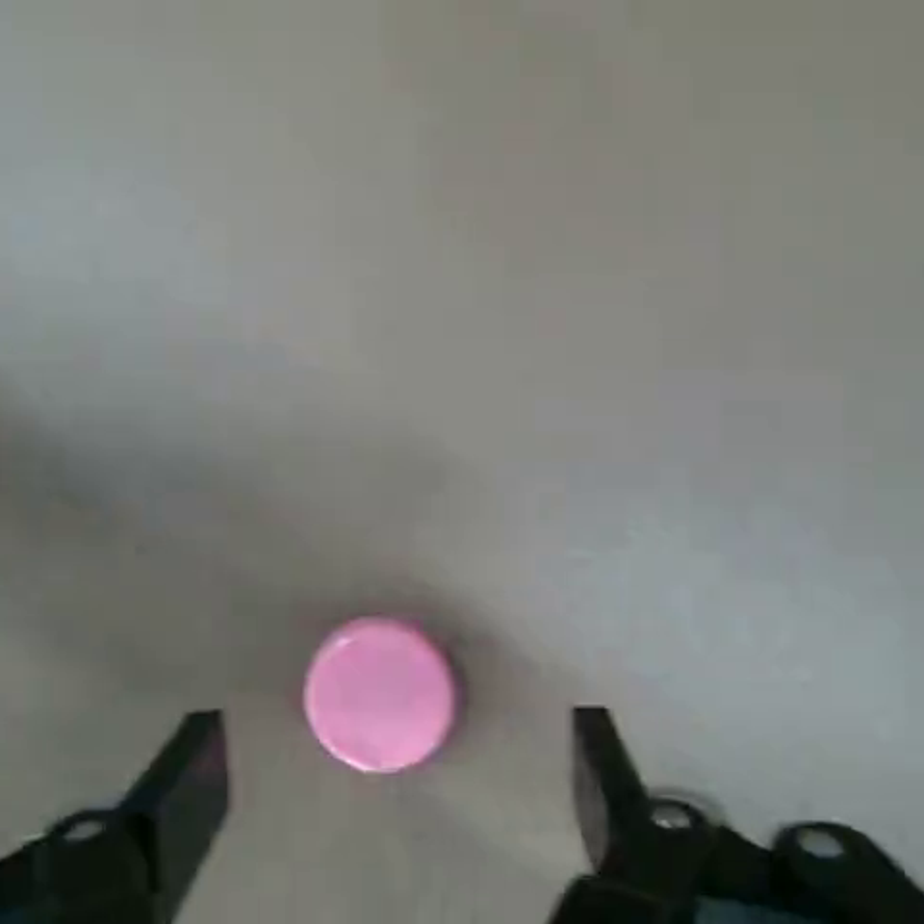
### Let's figure out how wide the pink cap near (382, 693) is. Answer in centimeters. Return JSON.
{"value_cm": 4.3}

### From where this photo was taken, how far away is the pink cap near (382, 693), in centimeters? Return JSON.
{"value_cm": 20.6}

